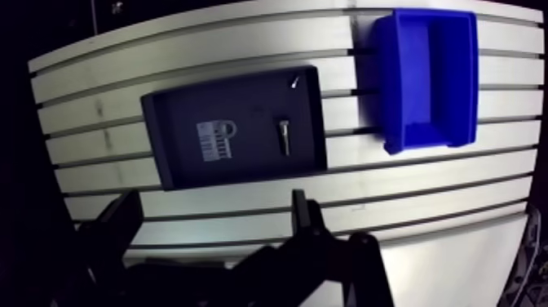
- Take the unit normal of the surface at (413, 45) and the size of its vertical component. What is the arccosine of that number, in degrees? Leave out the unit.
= 1
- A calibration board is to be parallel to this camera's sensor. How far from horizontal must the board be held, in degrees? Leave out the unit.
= 19
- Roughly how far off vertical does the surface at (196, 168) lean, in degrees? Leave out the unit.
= 89
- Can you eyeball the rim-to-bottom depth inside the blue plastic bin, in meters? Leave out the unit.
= 0.072
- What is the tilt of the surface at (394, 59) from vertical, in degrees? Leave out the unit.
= 1
